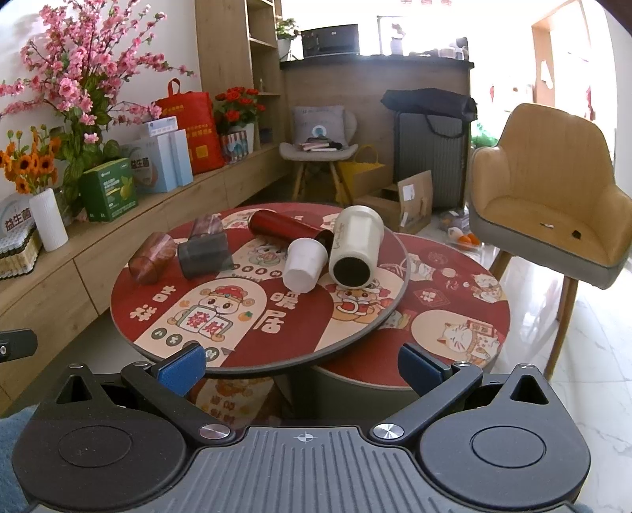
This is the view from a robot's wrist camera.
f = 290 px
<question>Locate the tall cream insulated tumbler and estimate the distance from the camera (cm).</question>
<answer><354, 246>, 42.4 cm</answer>
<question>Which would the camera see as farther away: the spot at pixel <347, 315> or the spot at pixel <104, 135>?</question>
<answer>The spot at pixel <104, 135></answer>
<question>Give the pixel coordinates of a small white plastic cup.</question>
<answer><303, 264></answer>
